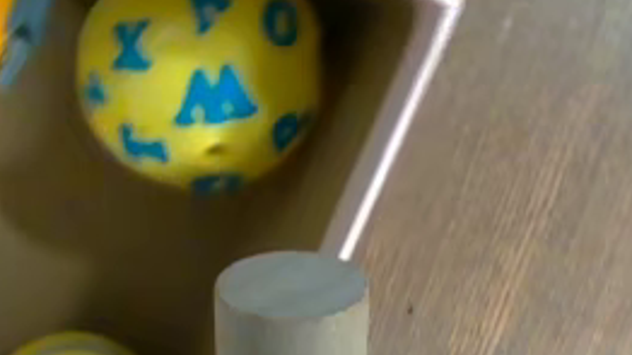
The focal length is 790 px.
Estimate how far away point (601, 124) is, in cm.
27.2
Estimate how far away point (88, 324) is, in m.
0.259
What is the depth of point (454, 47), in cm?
25.7
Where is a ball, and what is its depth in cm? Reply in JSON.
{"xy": [196, 44], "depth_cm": 17.8}
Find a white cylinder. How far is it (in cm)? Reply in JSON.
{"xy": [288, 293], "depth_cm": 7.7}
